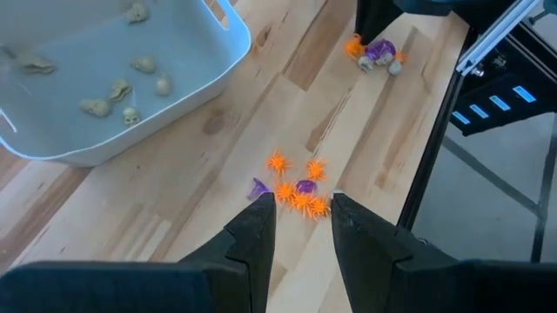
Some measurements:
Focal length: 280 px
The sideways direction that takes the gripper toward the small orange Halloween decoration near [316, 165] is right.
The position of the small orange Halloween decoration near [316, 165], relative to the orange spider near [277, 162] in the camera's left/right, up/down and forward/back directions, is 4.6 cm to the right, 0.4 cm down and 1.5 cm forward.
